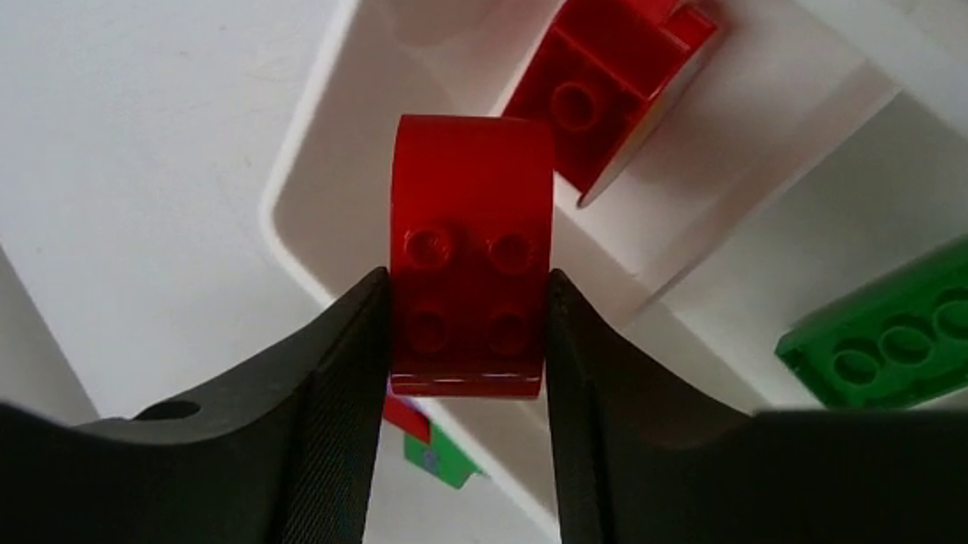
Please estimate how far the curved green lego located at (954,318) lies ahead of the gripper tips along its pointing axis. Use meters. 0.01 meters
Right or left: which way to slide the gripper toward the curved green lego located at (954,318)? Right
